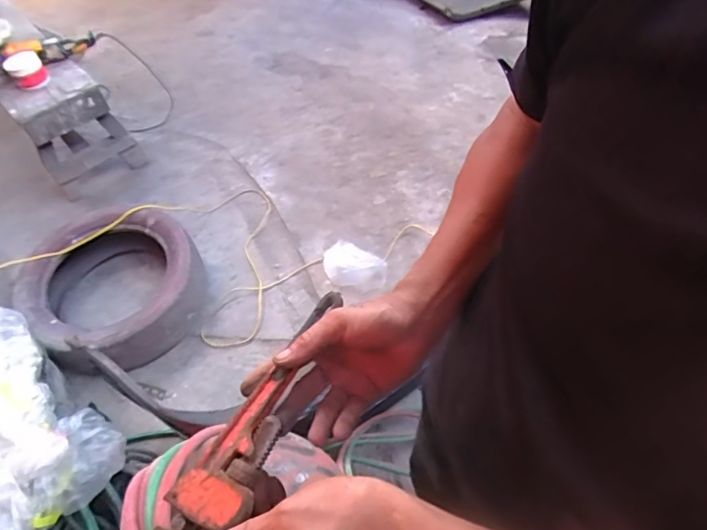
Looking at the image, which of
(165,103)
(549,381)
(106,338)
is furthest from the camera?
(165,103)

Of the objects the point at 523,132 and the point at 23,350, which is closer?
the point at 523,132

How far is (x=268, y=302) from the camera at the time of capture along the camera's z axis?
1571 millimetres

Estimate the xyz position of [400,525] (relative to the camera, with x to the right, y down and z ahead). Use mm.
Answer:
(29, 162, 303)

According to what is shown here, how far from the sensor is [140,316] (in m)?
1.35

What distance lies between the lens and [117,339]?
133.5cm

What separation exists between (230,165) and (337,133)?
45.8 cm

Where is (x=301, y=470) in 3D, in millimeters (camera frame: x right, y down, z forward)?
(-54, 213, 502)

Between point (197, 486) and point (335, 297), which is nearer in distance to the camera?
point (197, 486)

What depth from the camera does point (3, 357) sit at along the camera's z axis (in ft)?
3.63

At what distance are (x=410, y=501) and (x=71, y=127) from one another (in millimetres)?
1809

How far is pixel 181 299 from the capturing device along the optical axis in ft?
4.68

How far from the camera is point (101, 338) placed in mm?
1325

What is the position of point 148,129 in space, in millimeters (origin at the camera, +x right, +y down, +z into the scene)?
(-872, -575, 2067)

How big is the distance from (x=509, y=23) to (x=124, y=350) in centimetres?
236.0

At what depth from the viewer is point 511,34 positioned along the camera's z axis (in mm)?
2430

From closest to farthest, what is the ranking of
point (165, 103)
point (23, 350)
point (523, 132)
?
point (523, 132) → point (23, 350) → point (165, 103)

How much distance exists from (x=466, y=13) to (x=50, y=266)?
7.544 ft

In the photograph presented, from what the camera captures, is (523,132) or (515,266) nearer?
(515,266)

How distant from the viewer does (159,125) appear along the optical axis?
2079 mm

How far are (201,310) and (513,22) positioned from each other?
212.5cm

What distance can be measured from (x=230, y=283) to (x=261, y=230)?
25.3cm

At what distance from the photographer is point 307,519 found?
0.30m
